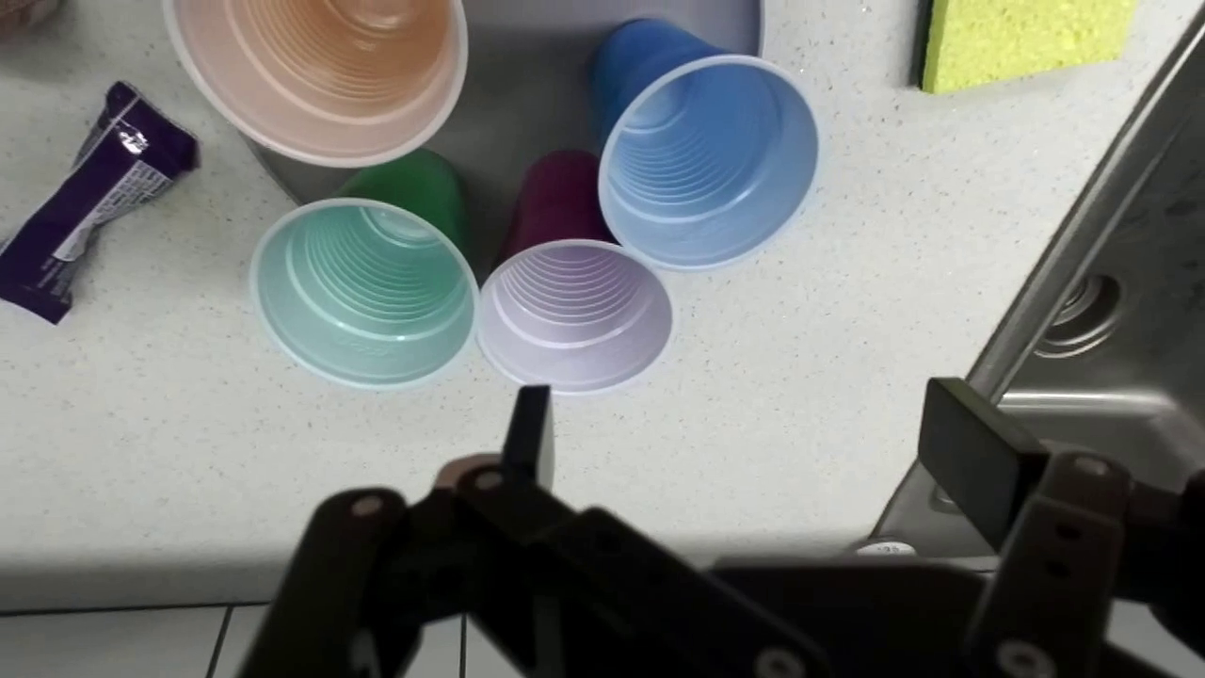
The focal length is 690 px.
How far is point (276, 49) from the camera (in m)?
0.269
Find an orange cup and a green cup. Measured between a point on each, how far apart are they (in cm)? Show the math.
Orange cup: pixel (328, 73), depth ≈ 28.6 cm
Green cup: pixel (361, 274), depth ≈ 35.5 cm
Gap in the image plane ≈ 7.9 cm
Depth gap = 35.5 − 28.6 = 6.9 cm
Total distance = √(gap in the image plane² + depth gap²) = √(7.9² + 6.9²) = 10.5 cm
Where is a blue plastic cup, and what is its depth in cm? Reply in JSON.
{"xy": [700, 109], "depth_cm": 35.7}
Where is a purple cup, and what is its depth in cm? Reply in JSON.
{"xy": [575, 321], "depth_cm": 35.7}
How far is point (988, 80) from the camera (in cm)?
37.3
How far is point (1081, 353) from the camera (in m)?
0.751
